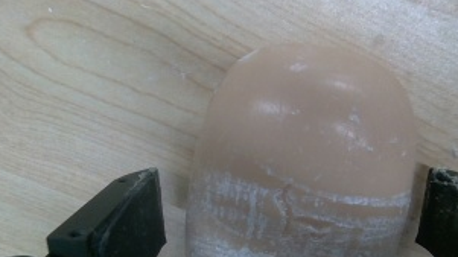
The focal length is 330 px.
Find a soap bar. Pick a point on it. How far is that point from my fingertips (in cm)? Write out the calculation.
Where the fingertips would meet: pixel (299, 195), depth ≈ 11.2 cm
Soap bar: pixel (302, 199), depth ≈ 7.2 cm
Ahead = object depth - fingertip depth = 7.2 - 11.2 = -4.0 cm
Right of the fingertips ≈ -0.3 cm
Down from the fingertips ≈ -0.1 cm
Distance = √(ahead² + right² + down²) = √((-4.0)² + (-0.3)² + (-0.1)²) = 4.0 cm
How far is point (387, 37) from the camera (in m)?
0.090
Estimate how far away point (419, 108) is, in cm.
9.5
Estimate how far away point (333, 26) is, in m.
0.089
